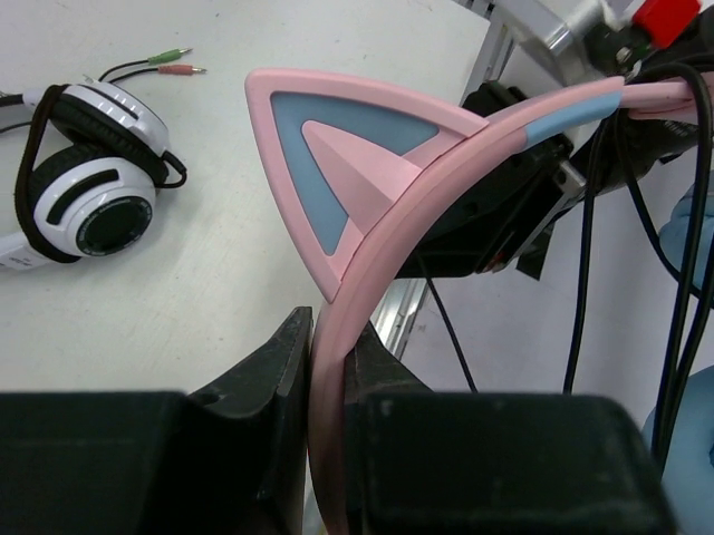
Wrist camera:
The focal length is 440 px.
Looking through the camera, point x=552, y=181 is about 214 millimetres away.
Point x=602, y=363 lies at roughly 507 millimetres from the camera.
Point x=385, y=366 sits 95 millimetres from the camera.
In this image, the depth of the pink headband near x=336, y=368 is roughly 102 millimetres.
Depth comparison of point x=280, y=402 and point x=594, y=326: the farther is point x=594, y=326.
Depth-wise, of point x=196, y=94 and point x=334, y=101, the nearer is point x=334, y=101.
